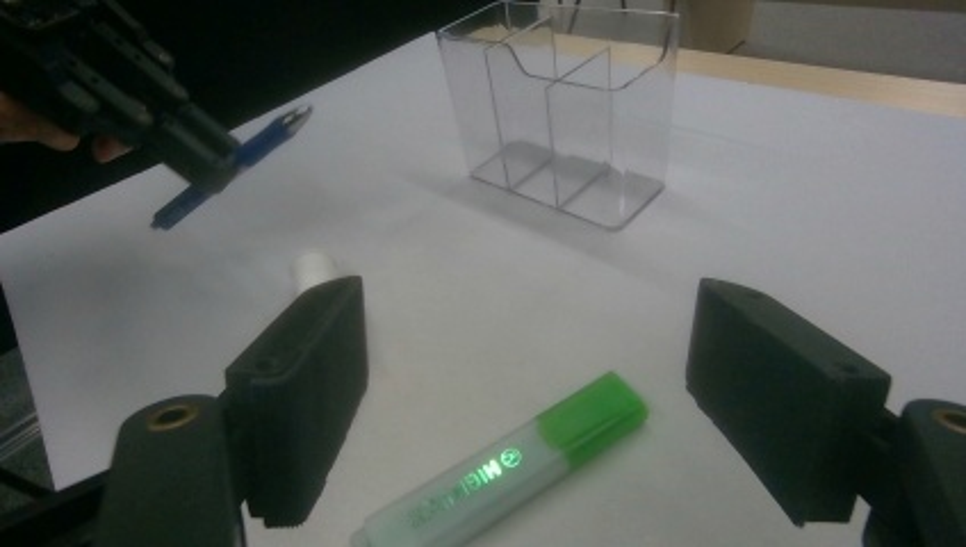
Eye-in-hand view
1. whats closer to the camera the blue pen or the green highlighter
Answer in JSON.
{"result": "green highlighter"}
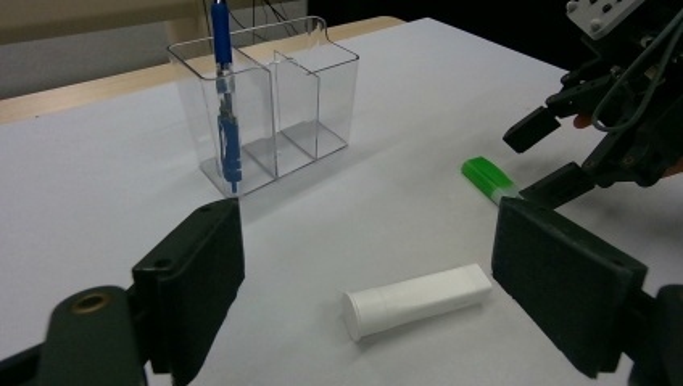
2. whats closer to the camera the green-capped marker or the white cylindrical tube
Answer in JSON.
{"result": "white cylindrical tube"}
